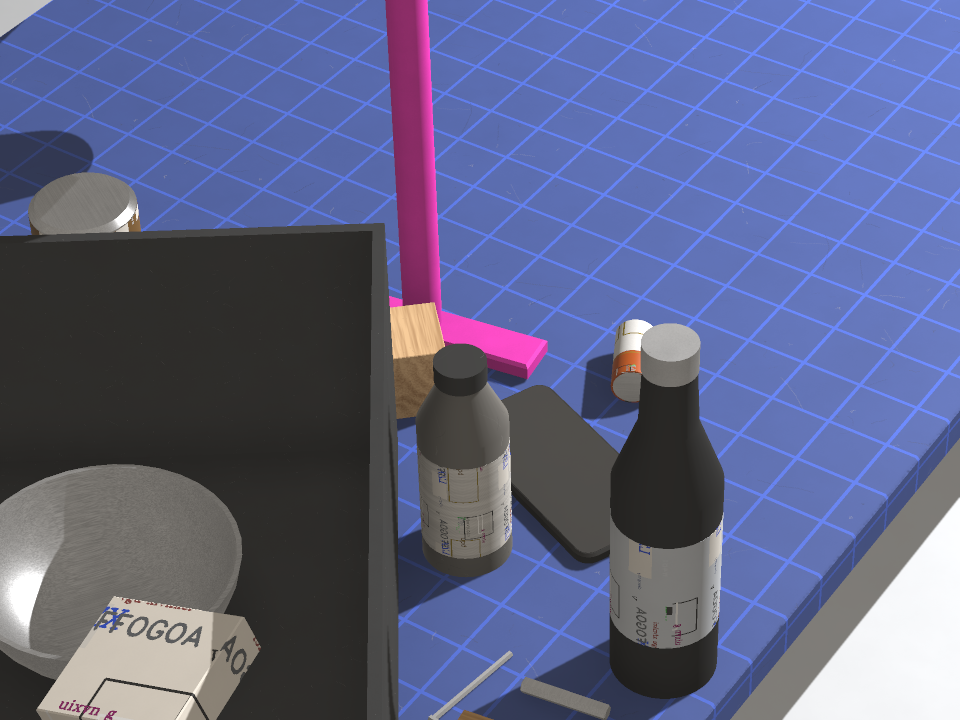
Distance between the bottle located at 464,467 and the phone located at 561,471 please
Tell me briefly. Approximately 0.12 meters.
The phone located at 561,471 — depth? Answer in a sentence. It's 1.66 meters away.
Need depth of the bottle located at 464,467 from the camera. Tell me briefly. Around 1.55 meters.
